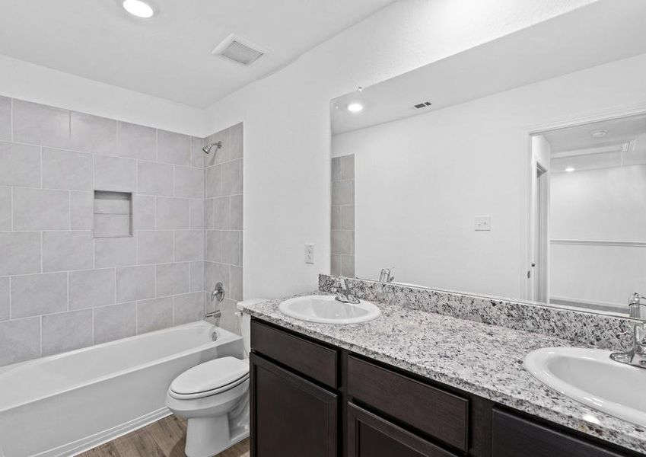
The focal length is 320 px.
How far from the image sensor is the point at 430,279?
1.47 metres

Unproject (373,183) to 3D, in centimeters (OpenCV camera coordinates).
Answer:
(26, -23, 168)

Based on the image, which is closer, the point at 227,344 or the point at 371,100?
the point at 371,100

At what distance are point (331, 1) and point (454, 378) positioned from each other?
1.68m

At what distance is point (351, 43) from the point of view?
1739 mm

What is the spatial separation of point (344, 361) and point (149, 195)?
7.53 feet

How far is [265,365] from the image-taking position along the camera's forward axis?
144 cm

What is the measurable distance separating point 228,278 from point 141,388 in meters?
0.96

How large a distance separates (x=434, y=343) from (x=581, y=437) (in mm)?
424

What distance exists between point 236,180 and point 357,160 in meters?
1.25

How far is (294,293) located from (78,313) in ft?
5.34

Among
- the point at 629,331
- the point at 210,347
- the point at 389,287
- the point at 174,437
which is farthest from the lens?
the point at 210,347

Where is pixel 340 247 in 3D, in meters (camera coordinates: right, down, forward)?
(0.10, 0.11, 1.81)

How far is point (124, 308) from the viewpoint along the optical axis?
8.32 ft

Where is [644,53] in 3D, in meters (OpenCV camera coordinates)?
(0.99, -0.53, 0.98)

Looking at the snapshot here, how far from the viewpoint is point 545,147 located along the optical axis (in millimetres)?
1144

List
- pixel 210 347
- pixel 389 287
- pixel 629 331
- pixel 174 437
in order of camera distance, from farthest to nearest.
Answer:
pixel 210 347 > pixel 174 437 > pixel 389 287 > pixel 629 331

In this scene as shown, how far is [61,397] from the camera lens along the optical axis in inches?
70.9

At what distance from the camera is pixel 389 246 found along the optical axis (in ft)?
5.32

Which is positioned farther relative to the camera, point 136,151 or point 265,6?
point 136,151

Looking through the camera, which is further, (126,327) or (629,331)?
(126,327)

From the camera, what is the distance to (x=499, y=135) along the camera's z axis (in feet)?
4.12

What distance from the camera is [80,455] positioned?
73.0 inches
